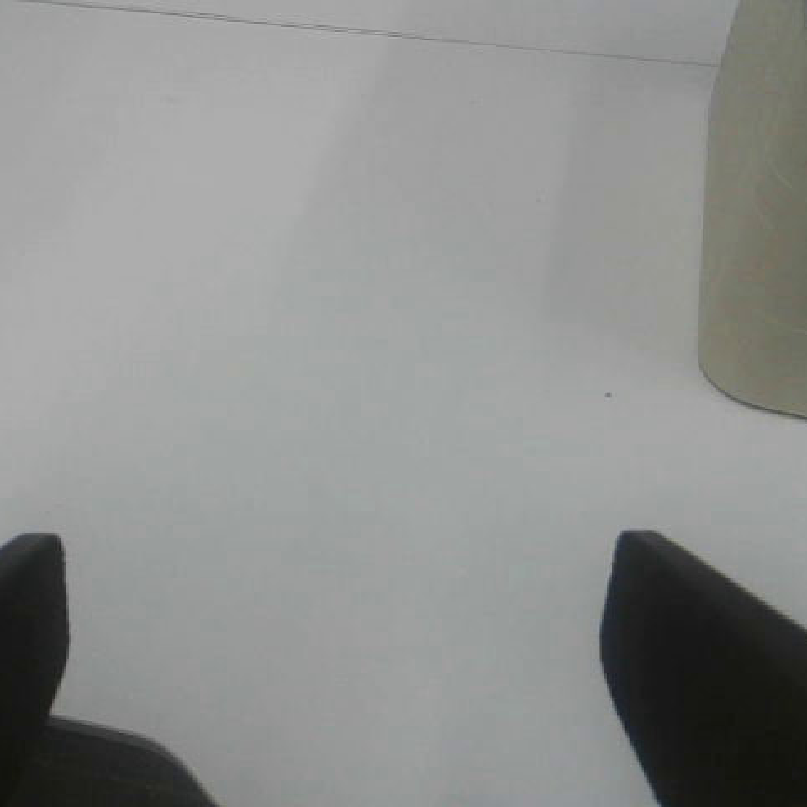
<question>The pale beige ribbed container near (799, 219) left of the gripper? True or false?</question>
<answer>False</answer>
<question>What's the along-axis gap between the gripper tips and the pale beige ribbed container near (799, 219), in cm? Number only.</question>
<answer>25.4</answer>
